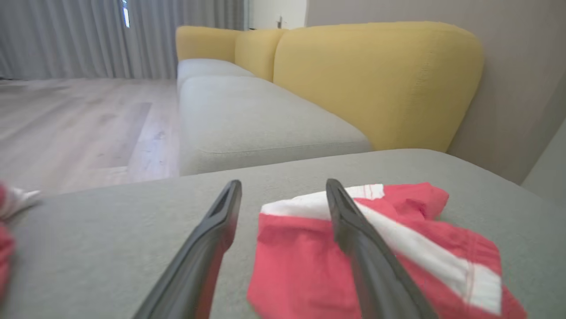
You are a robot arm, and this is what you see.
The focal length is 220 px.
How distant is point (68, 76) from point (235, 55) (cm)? Roughly 218.8 cm in a straight line.
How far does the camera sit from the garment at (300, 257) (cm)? Somewhere near 16.4 cm.
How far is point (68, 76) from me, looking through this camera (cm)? Looks like 258.9 cm.
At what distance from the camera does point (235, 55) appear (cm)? About 241.0 cm from the camera.
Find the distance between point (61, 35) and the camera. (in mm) That's 2390 mm.
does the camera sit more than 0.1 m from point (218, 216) No.
